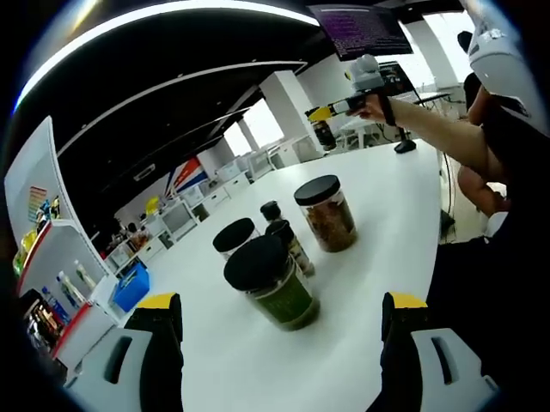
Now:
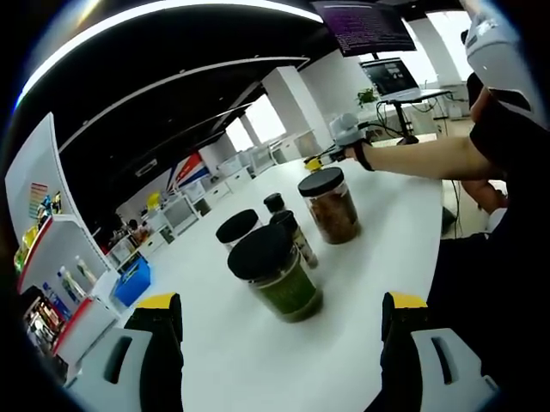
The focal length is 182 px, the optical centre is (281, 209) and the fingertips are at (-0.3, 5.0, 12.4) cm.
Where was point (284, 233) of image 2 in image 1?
[280, 243]
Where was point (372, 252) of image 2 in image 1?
[369, 260]
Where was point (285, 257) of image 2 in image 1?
[281, 267]
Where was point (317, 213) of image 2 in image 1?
[314, 221]
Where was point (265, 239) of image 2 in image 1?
[260, 250]
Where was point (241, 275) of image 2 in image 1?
[237, 286]
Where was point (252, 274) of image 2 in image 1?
[248, 285]
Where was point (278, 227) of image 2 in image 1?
[273, 237]
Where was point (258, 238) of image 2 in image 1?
[254, 248]
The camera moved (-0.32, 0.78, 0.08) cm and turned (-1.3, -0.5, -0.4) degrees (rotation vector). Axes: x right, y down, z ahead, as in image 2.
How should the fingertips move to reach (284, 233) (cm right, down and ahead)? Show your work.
In image 1: (280, 243)
Lens distortion: small
Corrected for the turn = (280, 243) rotated by (1.3, 0.5, 0.4) degrees = (281, 239)
Disparity in y = 239 − 233 = 6 px, too small to triangulate
Estimated depth ≈ 20.9 cm
Right of the camera = (x − centre x) × depth / focal length = (284 − 281) × 20.9 / 182 = 0.3 cm
Down from the camera = (y − centre y) × depth / focal length = (233 − 209) × 20.9 / 182 = 2.8 cm
From the fingertips = (right, down, depth) − fingertips = (0.3, 2.8, 20.9) − (-0.3, 5.0, 12.4) = (0.6, -2.2, 8.5) cm
Is that point where the fingertips would close? no
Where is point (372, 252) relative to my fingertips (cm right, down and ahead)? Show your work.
In image 1: (369, 260)
Lens distortion: too large to triangulate
Estimated depth ≈ 26.4 cm
Right of the camera ≈ 14.8 cm
Down from the camera ≈ 7.1 cm
From the fingertips = (right, down, depth) − fingertips = (14.8, 7.1, 26.4) − (-0.3, 5.0, 12.4) = (15.1, 2.1, 14.0) cm
Is that point where the fingertips would close? no
